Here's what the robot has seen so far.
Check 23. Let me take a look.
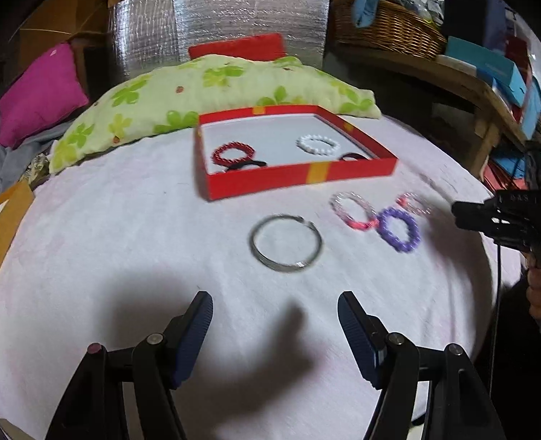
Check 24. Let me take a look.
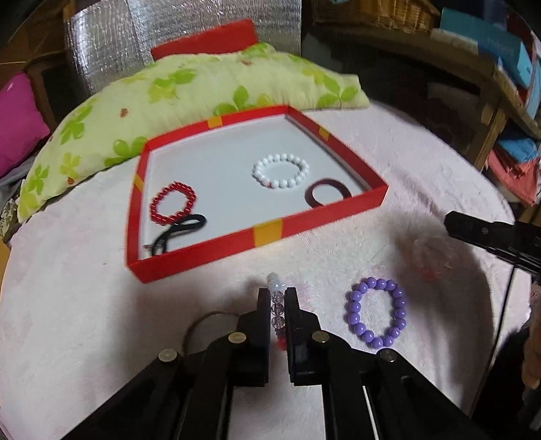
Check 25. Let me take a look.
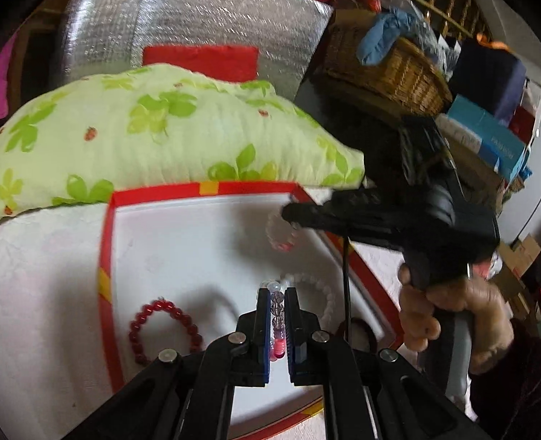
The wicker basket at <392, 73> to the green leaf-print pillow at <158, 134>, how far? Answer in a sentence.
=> Between the wicker basket at <392, 73> and the green leaf-print pillow at <158, 134>, the distance is 63.5 centimetres.
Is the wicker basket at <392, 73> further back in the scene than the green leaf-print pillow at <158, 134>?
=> Yes.
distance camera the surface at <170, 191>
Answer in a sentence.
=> Seen from the camera, the surface at <170, 191> lies at a depth of 25.3 centimetres.
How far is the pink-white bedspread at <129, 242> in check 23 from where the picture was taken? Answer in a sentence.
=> The pink-white bedspread at <129, 242> in check 23 is at a depth of 19.4 centimetres.
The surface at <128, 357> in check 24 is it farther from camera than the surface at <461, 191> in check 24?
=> No.
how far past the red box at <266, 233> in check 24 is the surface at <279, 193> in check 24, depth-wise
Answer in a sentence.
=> Subtracting the depth of the red box at <266, 233> in check 24 from that of the surface at <279, 193> in check 24 gives 5.4 centimetres.
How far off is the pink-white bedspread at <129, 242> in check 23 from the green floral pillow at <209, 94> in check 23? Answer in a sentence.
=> The Euclidean distance from the green floral pillow at <209, 94> in check 23 to the pink-white bedspread at <129, 242> in check 23 measures 36.6 centimetres.
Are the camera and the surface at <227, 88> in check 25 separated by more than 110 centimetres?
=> No.
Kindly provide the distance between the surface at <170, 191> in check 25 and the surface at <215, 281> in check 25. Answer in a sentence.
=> The Euclidean distance from the surface at <170, 191> in check 25 to the surface at <215, 281> in check 25 measures 13.1 centimetres.
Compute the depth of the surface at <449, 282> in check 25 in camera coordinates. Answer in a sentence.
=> Looking through the camera, the surface at <449, 282> in check 25 is about 10.9 centimetres away.
